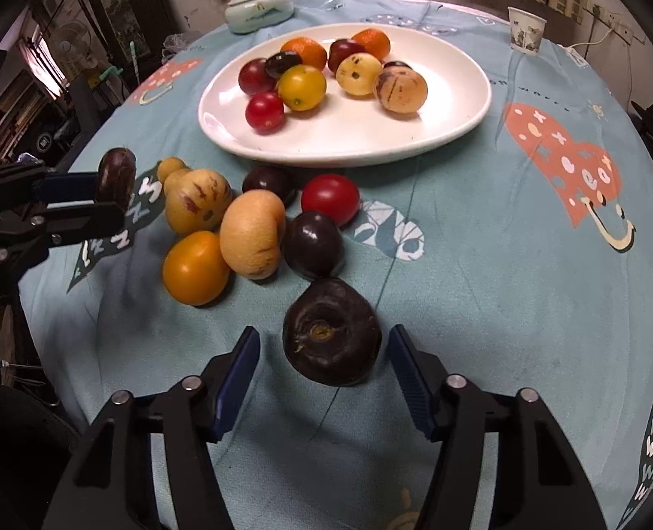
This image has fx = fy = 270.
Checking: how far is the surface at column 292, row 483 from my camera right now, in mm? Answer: about 98 mm
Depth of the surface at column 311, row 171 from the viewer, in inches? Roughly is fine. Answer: about 7 in
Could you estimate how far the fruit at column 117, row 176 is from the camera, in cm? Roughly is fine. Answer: about 9 cm
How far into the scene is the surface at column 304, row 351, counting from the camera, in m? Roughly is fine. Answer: about 0.11 m
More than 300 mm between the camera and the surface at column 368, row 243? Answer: no
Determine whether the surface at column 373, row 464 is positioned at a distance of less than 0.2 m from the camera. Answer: yes
